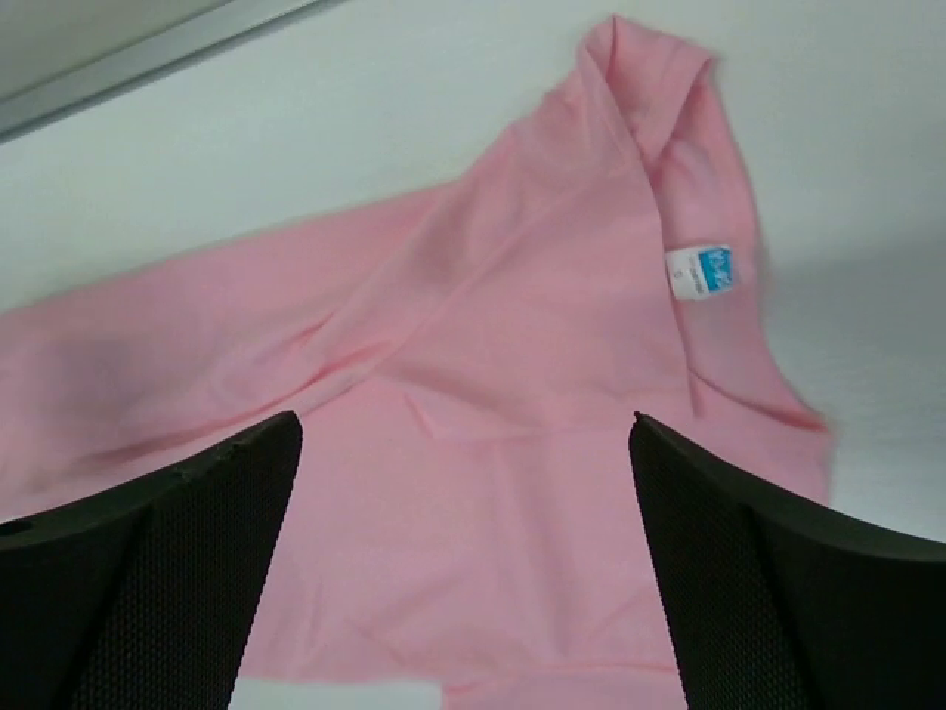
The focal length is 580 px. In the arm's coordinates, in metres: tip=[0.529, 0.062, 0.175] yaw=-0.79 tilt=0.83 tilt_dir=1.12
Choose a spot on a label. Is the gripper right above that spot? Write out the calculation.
Label: at (701, 272)
Spot straight below the gripper: (582, 359)
Offset right in the picture: about 0.056 m
Offset up in the picture: about 0.045 m
Picture right, in the arm's axes = (cos(yaw), sin(yaw)) = (cos(-0.79), sin(-0.79)) = (0.704, -0.710)
Picture up, in the arm's axes = (-sin(yaw), cos(yaw)) = (0.710, 0.704)
Move = offset right * picture right + offset up * picture up = 0.056 * (0.704, -0.710) + 0.045 * (0.710, 0.704) = (0.071, -0.008) m
Goal = tip + move = (0.529, 0.062) + (0.071, -0.008) = (0.600, 0.054) m
Distance to move = sqrt(0.071^2 + (-0.008)^2) = 0.071 m
Lined up (within 0.02 m)? 0.071 >= 0.02, so no
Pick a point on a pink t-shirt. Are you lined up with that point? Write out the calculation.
Pink t-shirt: at (467, 336)
Spot straight below the gripper: (582, 359)
Offset right in the picture: about -0.064 m
Offset up in the picture: about 0.011 m
Picture right, in the arm's axes = (cos(yaw), sin(yaw)) = (cos(-0.79), sin(-0.79)) = (0.704, -0.710)
Picture up, in the arm's axes = (-sin(yaw), cos(yaw)) = (0.710, 0.704)
Move = offset right * picture right + offset up * picture up = -0.064 * (0.704, -0.710) + 0.011 * (0.710, 0.704) = (-0.037, 0.053) m
Goal = tip + move = (0.529, 0.062) + (-0.037, 0.053) = (0.492, 0.115) m
Distance to move = sqrt((-0.037)^2 + 0.053^2) = 0.065 m
Lined up (within 0.02 m)? 0.065 >= 0.02, so no
